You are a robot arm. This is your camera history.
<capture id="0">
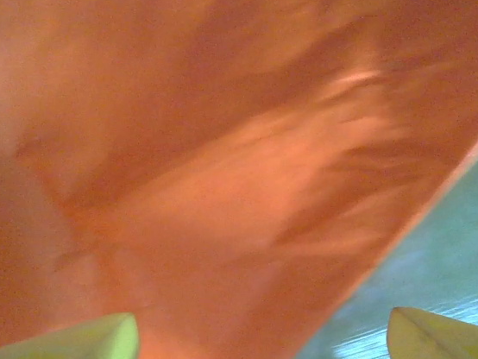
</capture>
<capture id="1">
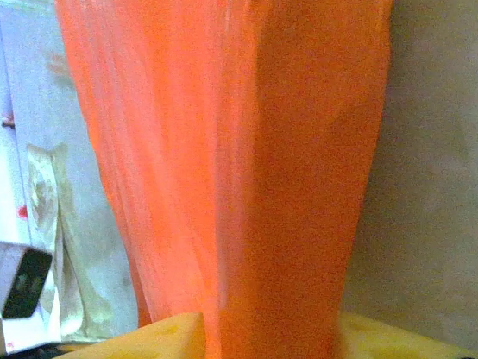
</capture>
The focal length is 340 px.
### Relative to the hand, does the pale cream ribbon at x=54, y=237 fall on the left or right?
left

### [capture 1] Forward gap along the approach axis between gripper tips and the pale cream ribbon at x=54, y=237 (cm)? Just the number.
26.0

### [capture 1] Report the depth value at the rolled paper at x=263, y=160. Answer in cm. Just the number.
7.2

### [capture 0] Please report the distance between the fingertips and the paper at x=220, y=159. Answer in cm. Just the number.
13.8

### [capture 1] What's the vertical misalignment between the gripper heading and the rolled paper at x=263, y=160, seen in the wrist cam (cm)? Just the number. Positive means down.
-4.8

